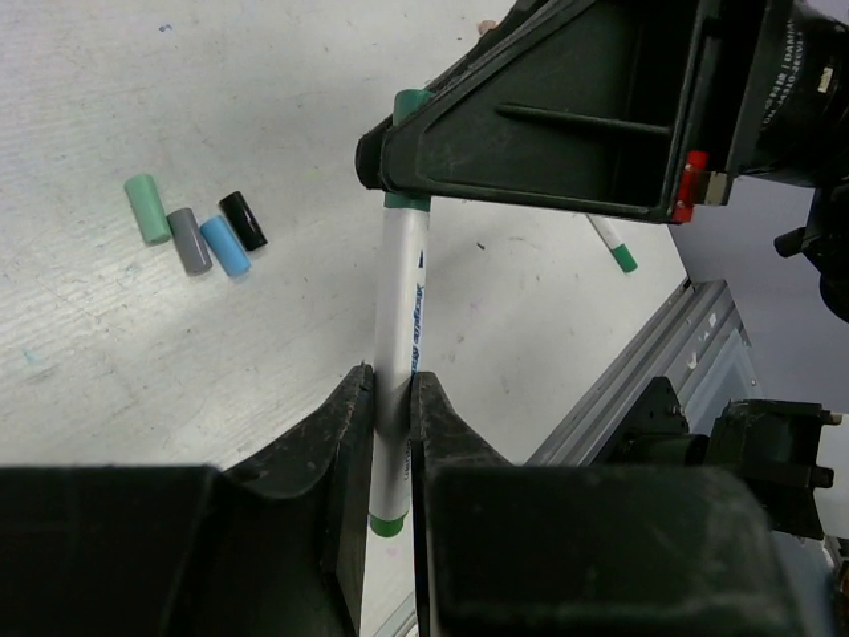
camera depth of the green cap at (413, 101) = 5.2 inches
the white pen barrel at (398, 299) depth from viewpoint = 5.5 inches
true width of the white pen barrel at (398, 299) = 0.5 inches
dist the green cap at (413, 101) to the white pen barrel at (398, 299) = 2.0 inches
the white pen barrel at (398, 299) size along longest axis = 3.7 inches
